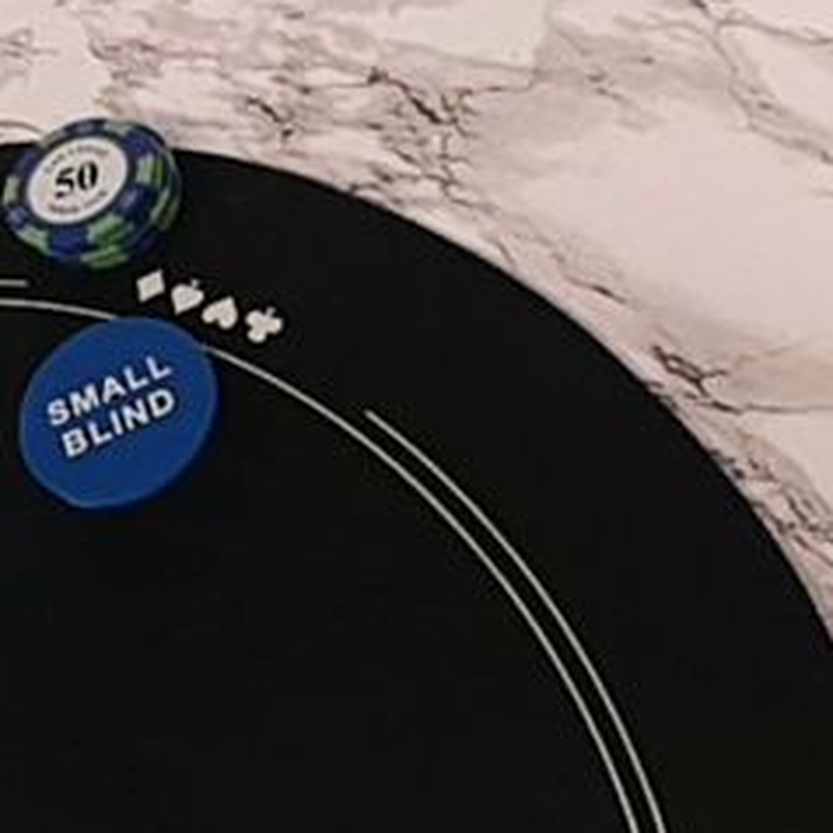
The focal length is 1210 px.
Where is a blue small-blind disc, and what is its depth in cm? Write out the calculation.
Location: (117, 407)
Endpoints: (45, 486), (191, 340)
Apparent size = √((191 - 45)² + (486 - 340)²) = 206 px
Actual size ≈ 4.8 cm
Depth = focal length · actual size / apparent size = 1210 · 4.8 / 206 = 28.2 cm
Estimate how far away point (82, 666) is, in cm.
26.1
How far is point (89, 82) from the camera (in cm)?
32.1
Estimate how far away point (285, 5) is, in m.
0.315
